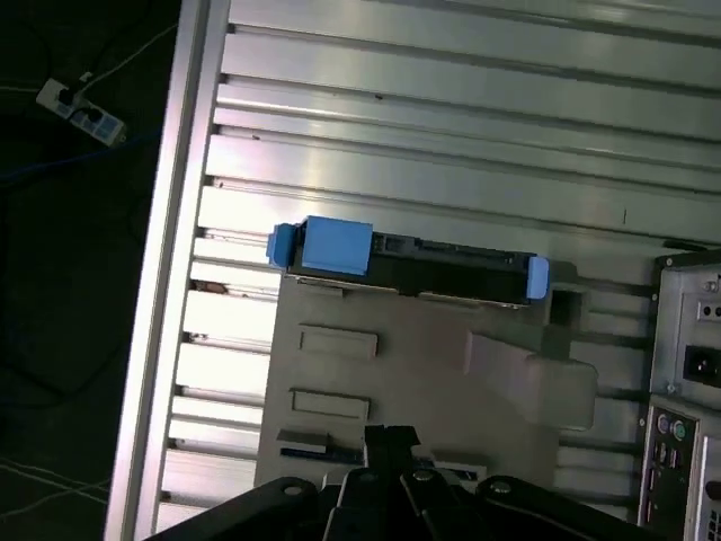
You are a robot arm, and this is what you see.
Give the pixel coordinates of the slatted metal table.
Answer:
(451, 125)
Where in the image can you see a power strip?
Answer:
(79, 111)
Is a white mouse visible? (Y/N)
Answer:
N
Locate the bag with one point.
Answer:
I don't see the bag anywhere in the frame.
